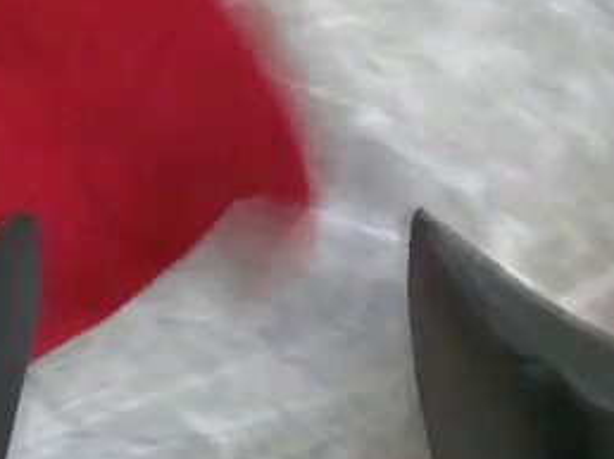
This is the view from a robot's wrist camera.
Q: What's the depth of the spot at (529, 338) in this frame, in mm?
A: The z-distance from the camera to the spot at (529, 338) is 97 millimeters.
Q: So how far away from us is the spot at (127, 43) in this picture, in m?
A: The estimated depth of the spot at (127, 43) from the camera is 0.205 meters.
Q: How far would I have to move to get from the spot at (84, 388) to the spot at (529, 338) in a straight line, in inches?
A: The estimated distance from the spot at (529, 338) to the spot at (84, 388) is 6.4 inches.
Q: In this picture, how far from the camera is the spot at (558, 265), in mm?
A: In this image, the depth of the spot at (558, 265) is roughly 263 millimeters.
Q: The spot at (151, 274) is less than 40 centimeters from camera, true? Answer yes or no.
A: Yes
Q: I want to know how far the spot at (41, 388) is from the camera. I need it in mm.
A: The estimated depth of the spot at (41, 388) from the camera is 234 millimeters.
